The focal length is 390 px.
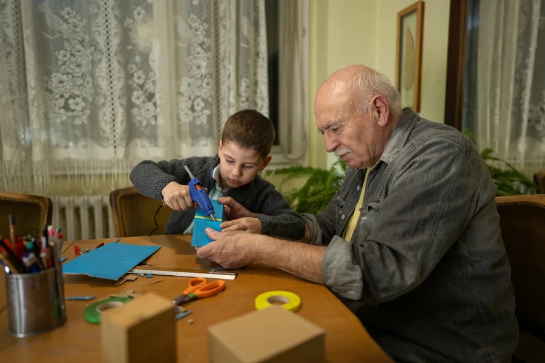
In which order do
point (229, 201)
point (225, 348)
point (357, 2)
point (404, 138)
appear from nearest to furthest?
point (225, 348) → point (404, 138) → point (229, 201) → point (357, 2)

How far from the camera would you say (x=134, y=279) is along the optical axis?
1061mm

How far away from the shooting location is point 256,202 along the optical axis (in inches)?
67.2

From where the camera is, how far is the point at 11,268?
74 centimetres

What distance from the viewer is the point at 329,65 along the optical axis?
2.78 m

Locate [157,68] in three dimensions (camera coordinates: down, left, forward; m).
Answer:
(-0.71, 0.72, 2.41)

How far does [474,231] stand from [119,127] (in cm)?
207

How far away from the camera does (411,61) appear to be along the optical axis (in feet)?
7.82

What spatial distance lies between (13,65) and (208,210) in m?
1.80

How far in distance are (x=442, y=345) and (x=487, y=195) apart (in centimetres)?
42

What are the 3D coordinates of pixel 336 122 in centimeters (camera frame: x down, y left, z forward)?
(-19, -21, 126)

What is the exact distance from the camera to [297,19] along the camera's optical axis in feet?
8.83

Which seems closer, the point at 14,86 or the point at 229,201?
the point at 229,201

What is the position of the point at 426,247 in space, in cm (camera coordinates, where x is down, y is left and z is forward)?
(16, -38, 95)

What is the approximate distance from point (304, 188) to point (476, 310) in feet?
4.99

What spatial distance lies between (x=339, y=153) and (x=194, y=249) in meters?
0.61

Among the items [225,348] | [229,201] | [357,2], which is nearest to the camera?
[225,348]

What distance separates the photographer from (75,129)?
93.6 inches

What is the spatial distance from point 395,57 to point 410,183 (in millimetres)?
1831

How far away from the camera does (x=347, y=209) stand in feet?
4.87

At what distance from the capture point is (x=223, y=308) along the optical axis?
0.90m

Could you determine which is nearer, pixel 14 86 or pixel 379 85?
pixel 379 85

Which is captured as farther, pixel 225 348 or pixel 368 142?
pixel 368 142
